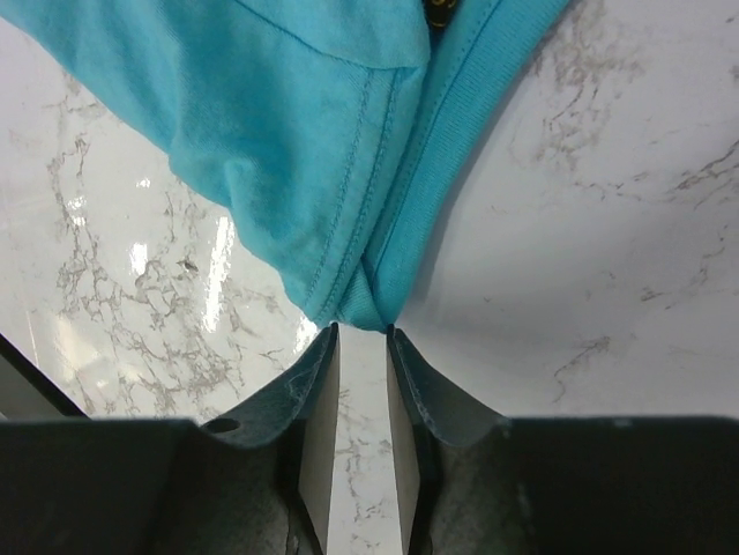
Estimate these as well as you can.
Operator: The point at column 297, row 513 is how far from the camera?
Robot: 3.1 inches
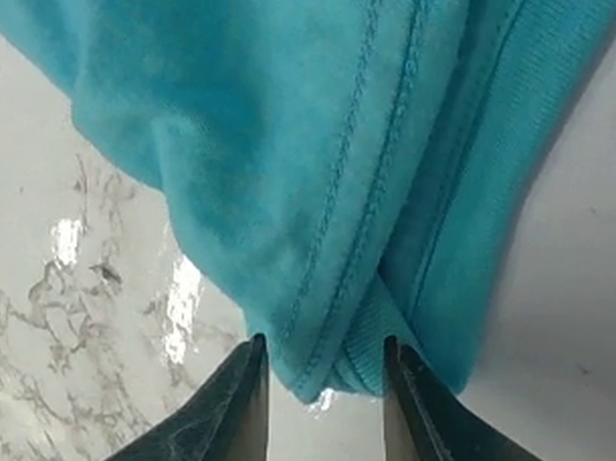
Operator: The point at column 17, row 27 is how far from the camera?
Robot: 6.9 inches
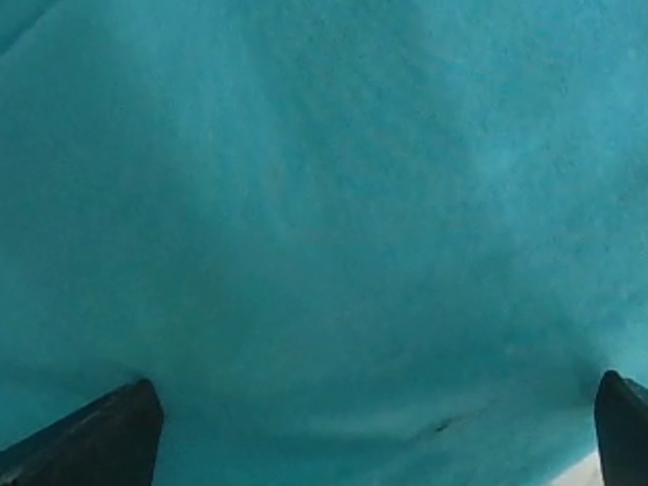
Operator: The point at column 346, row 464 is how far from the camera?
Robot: 6.0 inches
